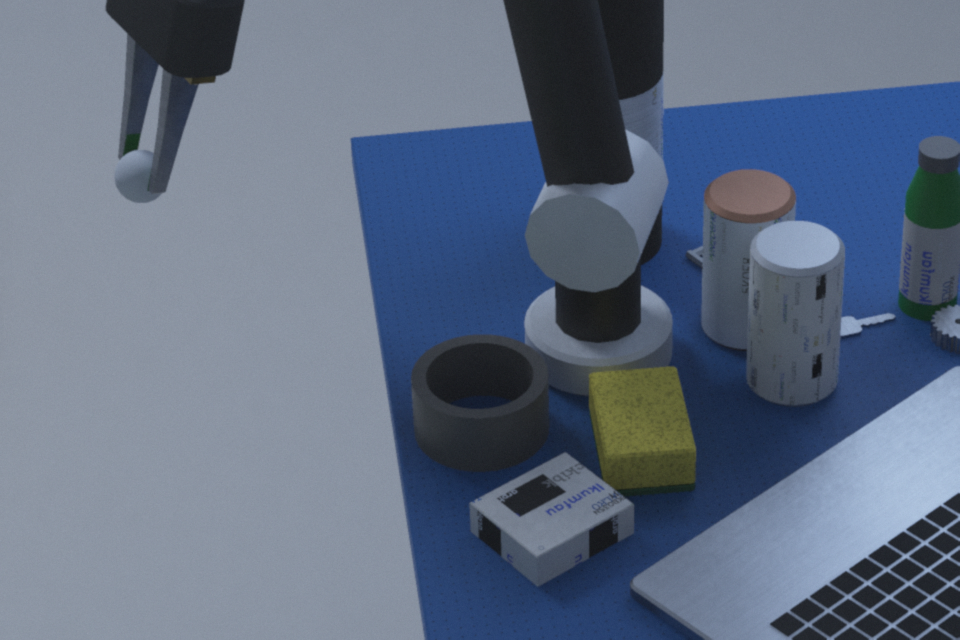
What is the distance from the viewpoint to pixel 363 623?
306.3 cm

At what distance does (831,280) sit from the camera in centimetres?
192.2

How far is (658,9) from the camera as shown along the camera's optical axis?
2012 mm

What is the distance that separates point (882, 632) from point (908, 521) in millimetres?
112

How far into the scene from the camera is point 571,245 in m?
1.932

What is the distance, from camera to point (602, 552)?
186.5 centimetres

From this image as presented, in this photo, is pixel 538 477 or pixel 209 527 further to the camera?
pixel 209 527

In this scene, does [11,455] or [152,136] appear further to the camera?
[152,136]

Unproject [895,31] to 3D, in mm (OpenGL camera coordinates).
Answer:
(607, 422, -4043)

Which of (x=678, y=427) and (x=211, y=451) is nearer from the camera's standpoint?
(x=678, y=427)

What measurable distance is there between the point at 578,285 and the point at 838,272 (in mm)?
182

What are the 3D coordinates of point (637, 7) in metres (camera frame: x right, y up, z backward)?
(0.113, 0.225, -1.991)

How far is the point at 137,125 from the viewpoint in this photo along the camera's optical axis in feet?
6.765

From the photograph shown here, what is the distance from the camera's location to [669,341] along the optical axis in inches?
79.17

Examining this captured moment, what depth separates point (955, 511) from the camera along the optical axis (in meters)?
1.868

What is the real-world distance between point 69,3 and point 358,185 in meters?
2.055

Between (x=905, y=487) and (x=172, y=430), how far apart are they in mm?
1602
